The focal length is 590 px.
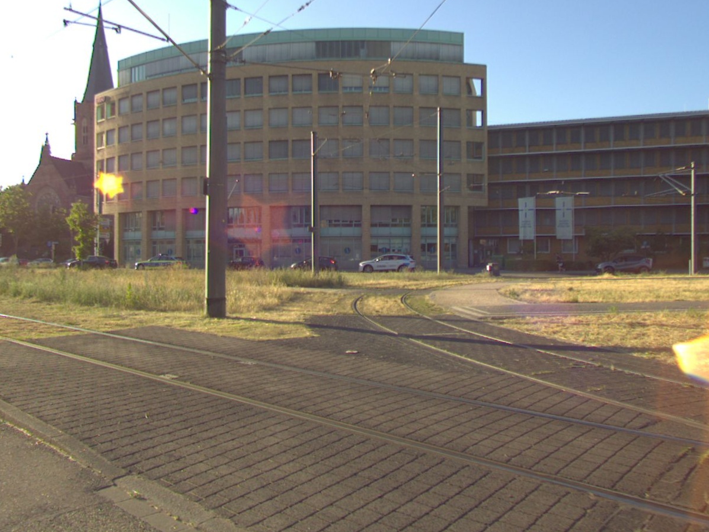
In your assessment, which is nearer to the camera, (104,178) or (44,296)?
(44,296)

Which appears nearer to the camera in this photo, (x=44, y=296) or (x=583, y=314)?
(x=583, y=314)

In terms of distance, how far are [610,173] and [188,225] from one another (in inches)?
1904

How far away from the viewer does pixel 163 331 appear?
11.0m

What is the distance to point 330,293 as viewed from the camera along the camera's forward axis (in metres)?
23.7

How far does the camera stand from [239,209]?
6484 cm

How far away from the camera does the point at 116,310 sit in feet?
51.8

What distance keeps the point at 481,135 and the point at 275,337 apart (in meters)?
60.0

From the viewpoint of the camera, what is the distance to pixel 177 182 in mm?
67306

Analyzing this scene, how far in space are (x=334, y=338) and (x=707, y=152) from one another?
224ft

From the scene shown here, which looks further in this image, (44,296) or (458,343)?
(44,296)

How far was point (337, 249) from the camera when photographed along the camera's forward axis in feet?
211

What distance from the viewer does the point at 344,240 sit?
6444 cm

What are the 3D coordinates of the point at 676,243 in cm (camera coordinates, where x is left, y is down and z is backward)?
(-3493, -243, -6629)

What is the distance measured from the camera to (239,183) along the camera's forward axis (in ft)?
213

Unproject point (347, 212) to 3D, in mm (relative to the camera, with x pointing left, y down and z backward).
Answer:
(807, -5649, -64346)

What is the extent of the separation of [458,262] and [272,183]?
2227cm

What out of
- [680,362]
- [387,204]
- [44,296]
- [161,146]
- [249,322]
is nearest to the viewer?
[680,362]

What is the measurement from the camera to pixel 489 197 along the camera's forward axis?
234ft

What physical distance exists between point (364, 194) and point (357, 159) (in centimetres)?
378

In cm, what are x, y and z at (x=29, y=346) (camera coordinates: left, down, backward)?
(537, 128, -953)

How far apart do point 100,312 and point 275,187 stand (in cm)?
4986

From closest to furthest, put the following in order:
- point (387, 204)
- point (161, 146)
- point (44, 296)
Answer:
point (44, 296) < point (387, 204) < point (161, 146)
